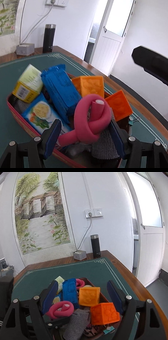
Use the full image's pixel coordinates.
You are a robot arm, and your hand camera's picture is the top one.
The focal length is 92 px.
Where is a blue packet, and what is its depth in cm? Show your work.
Pixel: (61, 90)
Opposite edges: (51, 99), (75, 87)
Size in pixels = √((75 - 51)² + (99 - 87)²) = 27 px
Real size ≈ 4.7 cm
Distance = focal length · real size / size in pixels = 92 · 4.7 / 27 = 16.0 cm
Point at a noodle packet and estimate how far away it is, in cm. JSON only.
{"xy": [40, 112], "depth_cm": 12.8}
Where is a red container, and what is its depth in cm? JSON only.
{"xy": [15, 111], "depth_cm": 13.0}
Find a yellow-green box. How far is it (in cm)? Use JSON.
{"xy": [28, 84], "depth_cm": 13.0}
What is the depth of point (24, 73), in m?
0.130
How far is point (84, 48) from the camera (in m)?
0.900
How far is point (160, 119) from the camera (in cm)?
118.9
